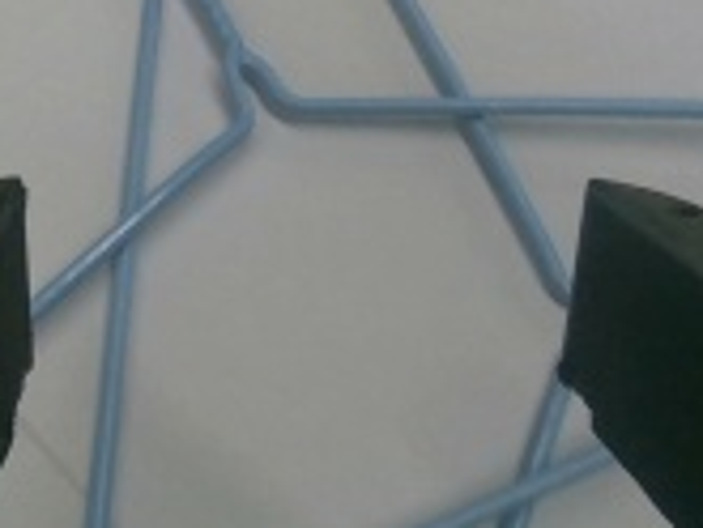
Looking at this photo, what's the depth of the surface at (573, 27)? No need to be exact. approx. 25cm
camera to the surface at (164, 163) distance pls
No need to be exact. approx. 22cm
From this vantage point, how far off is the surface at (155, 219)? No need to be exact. approx. 21cm
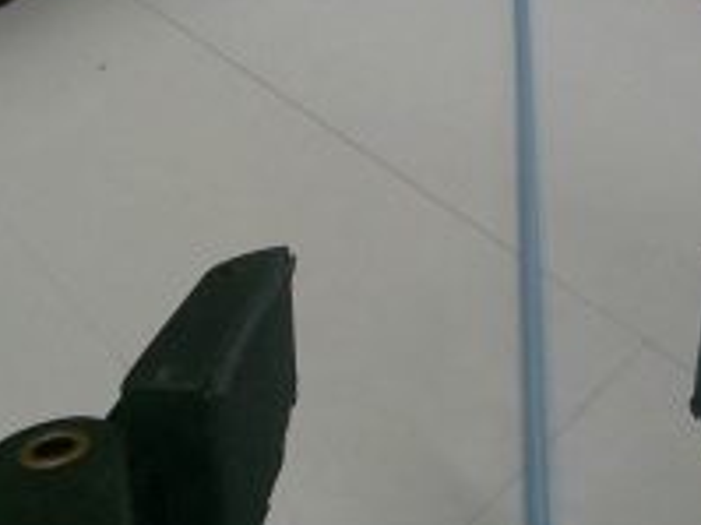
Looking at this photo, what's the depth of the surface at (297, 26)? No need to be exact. approx. 28cm
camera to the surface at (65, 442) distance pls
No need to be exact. approx. 7cm
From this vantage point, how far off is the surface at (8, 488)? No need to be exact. approx. 6cm
